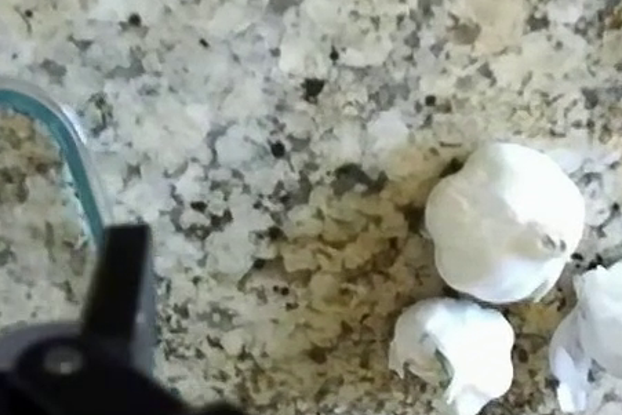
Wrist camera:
How far off is the large bulb near (504,221) from the smaller bulb near (454,355)? -> ~6 cm
Width of the smaller bulb near (454,355) please. -> ~5 cm
Give me the depth of the smaller bulb near (454,355). -> ~39 cm
